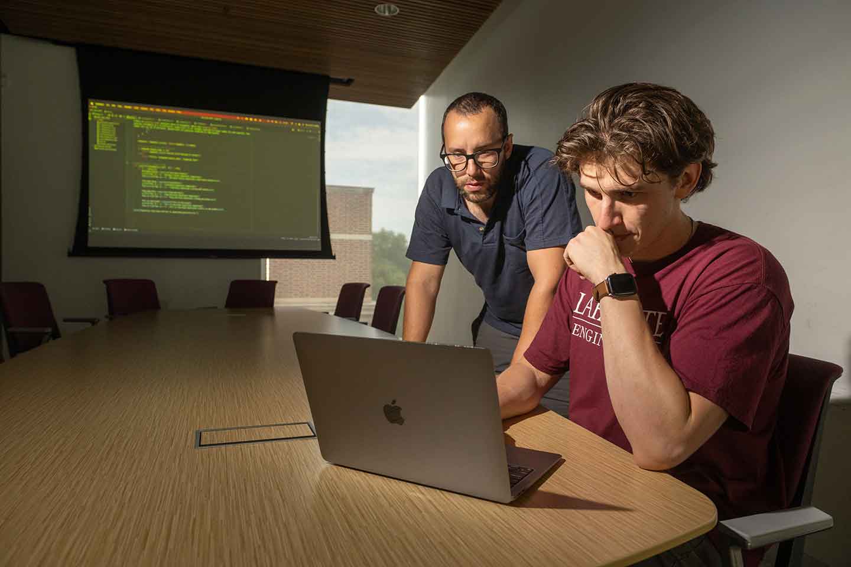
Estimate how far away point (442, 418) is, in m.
0.810
